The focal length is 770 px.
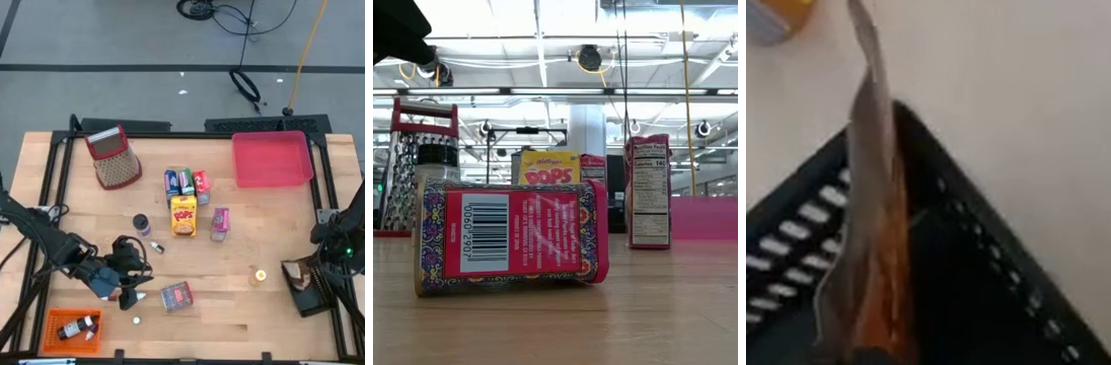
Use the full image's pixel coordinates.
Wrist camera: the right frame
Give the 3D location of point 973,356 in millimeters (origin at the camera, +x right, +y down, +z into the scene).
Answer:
(12, 49, 219)

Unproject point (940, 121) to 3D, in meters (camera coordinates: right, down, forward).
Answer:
(0.002, -0.018, 0.232)

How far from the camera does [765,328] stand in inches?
9.03

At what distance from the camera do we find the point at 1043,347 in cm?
21.5

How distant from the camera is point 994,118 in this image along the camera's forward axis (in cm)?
22.8

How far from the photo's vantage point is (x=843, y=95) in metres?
0.240

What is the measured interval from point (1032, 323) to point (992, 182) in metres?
0.041

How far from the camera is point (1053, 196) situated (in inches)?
8.71

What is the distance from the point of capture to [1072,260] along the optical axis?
0.218 meters

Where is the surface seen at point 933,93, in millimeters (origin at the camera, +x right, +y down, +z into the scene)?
(0, -26, 233)

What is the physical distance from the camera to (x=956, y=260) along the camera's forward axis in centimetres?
22.4

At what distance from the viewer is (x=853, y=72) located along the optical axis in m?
0.240

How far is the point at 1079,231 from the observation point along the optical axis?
0.218 m
